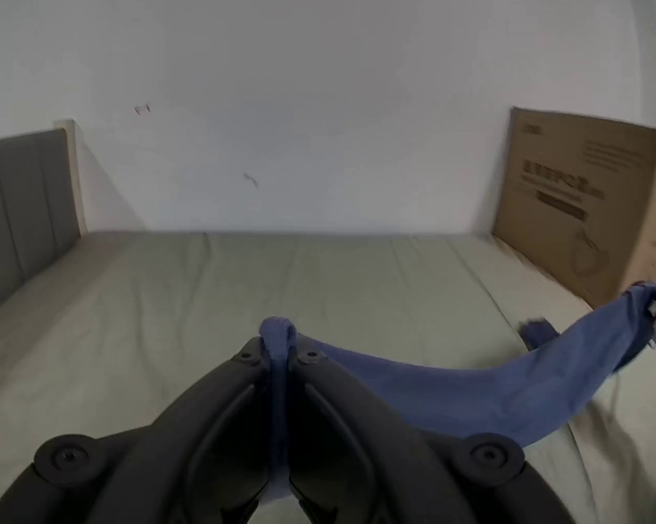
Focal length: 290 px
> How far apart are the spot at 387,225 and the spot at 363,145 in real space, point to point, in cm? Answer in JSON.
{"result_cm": 28.3}
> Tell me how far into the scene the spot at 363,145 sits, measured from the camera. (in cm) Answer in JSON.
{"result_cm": 84.7}
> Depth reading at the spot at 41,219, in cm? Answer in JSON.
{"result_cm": 51.4}
